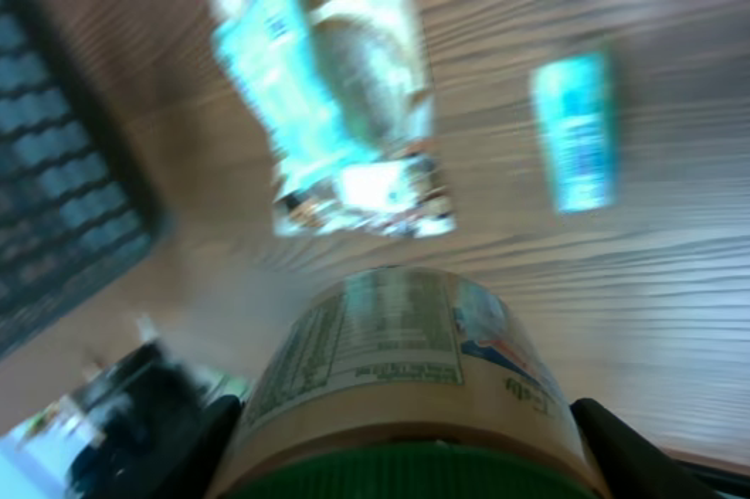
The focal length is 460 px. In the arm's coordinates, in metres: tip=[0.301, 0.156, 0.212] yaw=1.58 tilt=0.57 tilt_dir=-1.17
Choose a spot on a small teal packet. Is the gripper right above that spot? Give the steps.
Small teal packet: pixel (572, 101)
Going straight down, the gripper lands at: (610, 135)
Gap right in the image ≈ -0.020 m
Gap up in the image ≈ 0.015 m
Image right, in the arm's axes = (cos(yaw), sin(yaw)) = (cos(1.58), sin(1.58)) = (-0.009, 1.000)
Image up, in the arm's axes = (-sin(yaw), cos(yaw)) = (-1.000, -0.009)
Move = gap right · image right + gap up · image up = -0.020 · (-0.009, 1.000) + 0.015 · (-1.000, -0.009) = (-0.015, -0.020) m
Goal = tip + move = (0.301, 0.156) + (-0.015, -0.020) = (0.286, 0.136) m
Length of the move = √((-0.015)² + (-0.020)²) = 0.025 m
Lined up (within 0.02 m)? 0.025 ≥ 0.02, so no
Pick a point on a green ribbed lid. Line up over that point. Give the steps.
Green ribbed lid: pixel (404, 475)
Going straight down, the gripper lands at: (610, 135)
Gap right in the image ≈ 0.012 m (measured in the arm's xy plane; from this camera angle, the point appears left of the landing spot)
Gap up in the image ≈ 0.030 m (measured in the arm's xy plane; from this camera angle, the point appears below the landing spot)
Image right, in the arm's axes = (cos(yaw), sin(yaw)) = (cos(1.58), sin(1.58)) = (-0.009, 1.000)
Image up, in the arm's axes = (-sin(yaw), cos(yaw)) = (-1.000, -0.009)
Move = gap right · image right + gap up · image up = 0.012 · (-0.009, 1.000) + 0.030 · (-1.000, -0.009) = (-0.030, 0.012) m
Goal = tip + move = (0.301, 0.156) + (-0.030, 0.012) = (0.271, 0.168) m
Length of the move = √((-0.030)² + 0.012²) = 0.032 m
Lined up before the move (within 0.02 m)? 0.032 ≥ 0.02, so no
